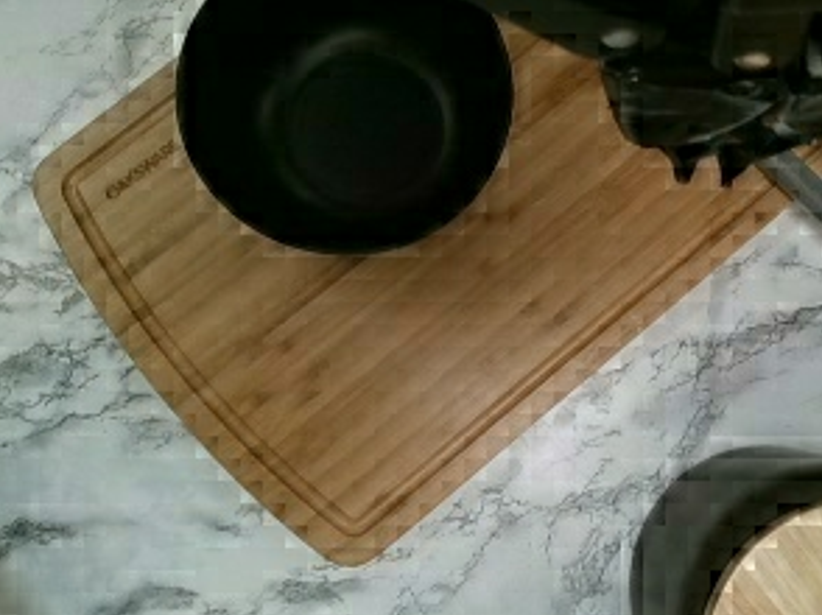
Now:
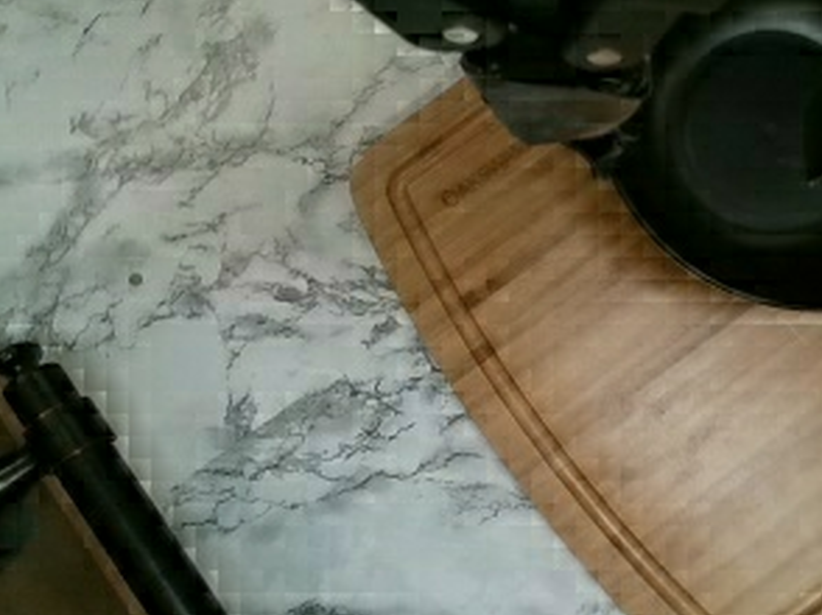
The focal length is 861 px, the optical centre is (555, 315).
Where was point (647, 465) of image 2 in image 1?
[277, 390]
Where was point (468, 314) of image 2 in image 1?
[129, 282]
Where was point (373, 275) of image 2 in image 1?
[61, 258]
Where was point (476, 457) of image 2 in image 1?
[150, 397]
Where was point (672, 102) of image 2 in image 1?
[280, 109]
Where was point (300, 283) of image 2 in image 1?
[4, 268]
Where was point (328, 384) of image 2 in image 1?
[28, 347]
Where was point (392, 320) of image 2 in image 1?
[79, 293]
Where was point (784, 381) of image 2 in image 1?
[383, 318]
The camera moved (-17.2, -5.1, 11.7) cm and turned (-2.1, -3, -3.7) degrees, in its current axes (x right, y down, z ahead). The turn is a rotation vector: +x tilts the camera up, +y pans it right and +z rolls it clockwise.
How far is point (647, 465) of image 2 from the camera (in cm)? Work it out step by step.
Same point in image 1: (277, 390)
Lens distortion: small
Without the rotation = (277, 390) rotated by (2.1, 3, 3.7) degrees = (323, 341)
Parallax in x = 323 - 647 = -324 px
Pixels from centre = 323 - 555 = -232 px
Depth = (focal length * move right - pixels from centre * move ahead) / parallax = (861 * (-17.2) - (-232) * 11.7) / (-324) = (-14809.2 - (-2714.4)) / (-324) = -12094.8 / (-324) = 37.3 cm
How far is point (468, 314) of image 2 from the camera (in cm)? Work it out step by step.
Same point in image 1: (129, 282)
Lens distortion: small
Without the rotation = (129, 282) rotated by (2.1, 3, 3.7) degrees = (187, 226)
Parallax in x = 187 - 468 = -281 px
Pixels from centre = 187 - 555 = -368 px
Depth = (focal length * move right - pixels from centre * move ahead) / parallax = (861 * (-17.2) - (-368) * 11.7) / (-281) = (-14809.2 - (-4305.6)) / (-281) = -10503.6 / (-281) = 37.4 cm
